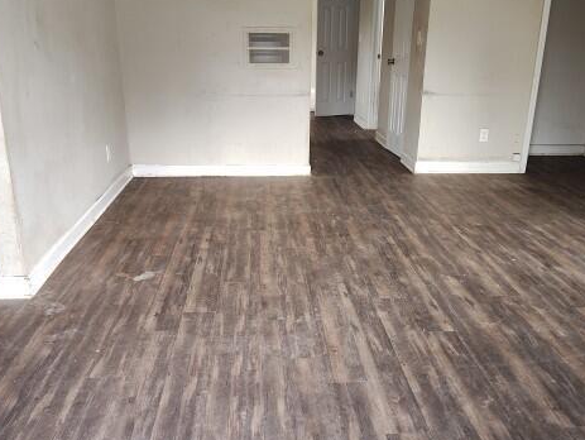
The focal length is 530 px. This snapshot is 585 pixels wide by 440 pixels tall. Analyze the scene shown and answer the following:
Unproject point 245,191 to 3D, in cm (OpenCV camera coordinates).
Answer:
(-43, -26, 478)

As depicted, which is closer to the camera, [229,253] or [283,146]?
[229,253]

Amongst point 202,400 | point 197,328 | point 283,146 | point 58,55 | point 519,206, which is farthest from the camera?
point 283,146

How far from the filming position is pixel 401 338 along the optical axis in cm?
252

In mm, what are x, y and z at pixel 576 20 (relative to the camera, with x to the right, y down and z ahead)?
(3128, -2191, 5806)

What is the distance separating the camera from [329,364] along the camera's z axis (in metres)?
2.31

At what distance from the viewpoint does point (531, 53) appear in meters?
5.13

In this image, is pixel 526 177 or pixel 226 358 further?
pixel 526 177

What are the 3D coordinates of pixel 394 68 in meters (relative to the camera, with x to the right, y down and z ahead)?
(1.18, -1.74, 6.06)

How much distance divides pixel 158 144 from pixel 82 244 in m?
1.87

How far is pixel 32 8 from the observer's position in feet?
9.59

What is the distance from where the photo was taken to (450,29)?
5.01 m

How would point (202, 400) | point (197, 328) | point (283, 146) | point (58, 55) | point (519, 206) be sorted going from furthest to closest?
point (283, 146) > point (519, 206) > point (58, 55) > point (197, 328) > point (202, 400)

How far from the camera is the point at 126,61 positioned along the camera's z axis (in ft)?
16.1

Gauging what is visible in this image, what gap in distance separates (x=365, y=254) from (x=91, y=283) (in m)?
1.69

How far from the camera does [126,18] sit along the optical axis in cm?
479

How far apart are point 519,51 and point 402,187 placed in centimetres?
179

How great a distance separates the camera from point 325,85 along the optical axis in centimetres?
871

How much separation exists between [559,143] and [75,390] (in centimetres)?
595

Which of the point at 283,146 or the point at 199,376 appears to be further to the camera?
the point at 283,146

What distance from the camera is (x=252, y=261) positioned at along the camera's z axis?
3331mm

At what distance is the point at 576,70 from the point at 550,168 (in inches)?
49.8

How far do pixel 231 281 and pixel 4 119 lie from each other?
4.77ft
